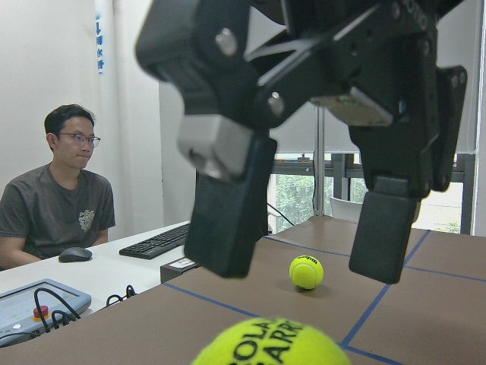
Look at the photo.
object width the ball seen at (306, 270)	68 mm.
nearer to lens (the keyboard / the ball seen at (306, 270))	The ball.
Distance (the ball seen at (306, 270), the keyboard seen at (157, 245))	743 mm.
